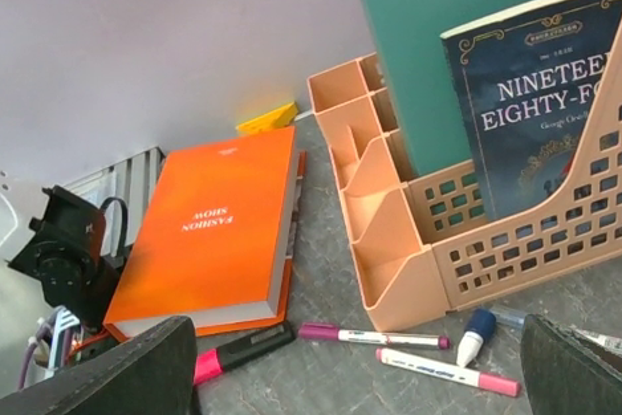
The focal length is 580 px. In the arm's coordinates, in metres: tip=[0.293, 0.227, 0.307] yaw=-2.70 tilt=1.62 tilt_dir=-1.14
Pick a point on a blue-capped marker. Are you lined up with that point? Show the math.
Blue-capped marker: pixel (480, 325)
Going straight down, the gripper lands: below the picture
Error right in the picture ≈ 0.024 m
Error up in the picture ≈ 0.190 m
Picture right, in the arm's axes = (cos(yaw), sin(yaw)) = (cos(-2.70), sin(-2.70)) = (-0.904, -0.427)
Picture up, in the arm's axes = (-sin(yaw), cos(yaw)) = (0.427, -0.904)
Move = error right × picture right + error up × picture up = 0.024 × (-0.904, -0.427) + 0.190 × (0.427, -0.904) = (0.059, -0.182) m
Target = tip + move = (0.293, 0.227) + (0.059, -0.182) = (0.352, 0.045) m
Length of the move = √(0.059² + (-0.182)²) = 0.191 m
Lined up (within 0.02 m)? 0.191 ≥ 0.02, so no
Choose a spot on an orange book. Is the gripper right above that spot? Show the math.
Orange book: pixel (207, 271)
Going straight down, the gripper lands: below the picture
Error right in the picture ≈ -0.229 m
Error up in the picture ≈ 0.284 m
Picture right, in the arm's axes = (cos(yaw), sin(yaw)) = (cos(-2.70), sin(-2.70)) = (-0.904, -0.427)
Picture up, in the arm's axes = (-sin(yaw), cos(yaw)) = (0.427, -0.904)
Move = error right × picture right + error up × picture up = -0.229 × (-0.904, -0.427) + 0.284 × (0.427, -0.904) = (0.328, -0.159) m
Target = tip + move = (0.293, 0.227) + (0.328, -0.159) = (0.621, 0.068) m
Length of the move = √(0.328² + (-0.159)²) = 0.365 m
Lined up (within 0.02 m)? 0.365 ≥ 0.02, so no
